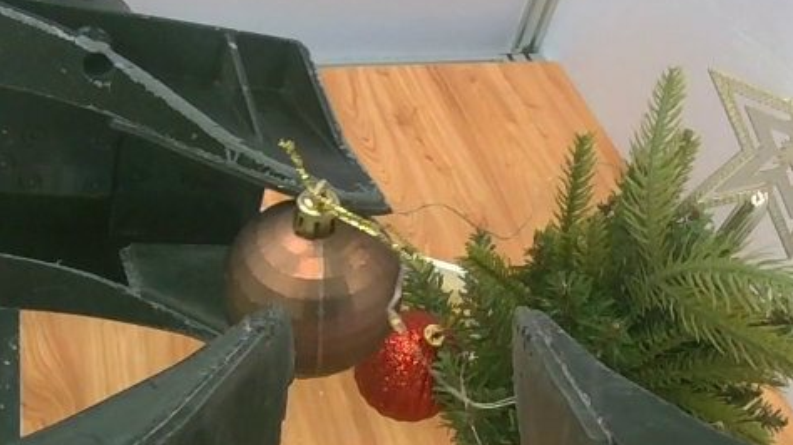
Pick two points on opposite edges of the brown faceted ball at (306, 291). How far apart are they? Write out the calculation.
Actual size ≈ 4.4 cm
Endpoints: (229, 253), (387, 332)
Size in the image = √((387 - 229)² + (332 - 253)²) = 177 px
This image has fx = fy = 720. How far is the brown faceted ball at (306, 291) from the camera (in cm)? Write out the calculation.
Depth = focal length · actual size / size in the image = 720 · 4.4 / 177 = 17.9 cm
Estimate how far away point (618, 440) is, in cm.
8.0
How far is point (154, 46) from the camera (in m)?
0.218
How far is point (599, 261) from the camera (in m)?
0.323
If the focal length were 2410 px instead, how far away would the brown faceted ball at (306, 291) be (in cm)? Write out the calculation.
Depth = focal length · actual size / size in the image = 2410 · 4.4 / 177 = 59.9 cm
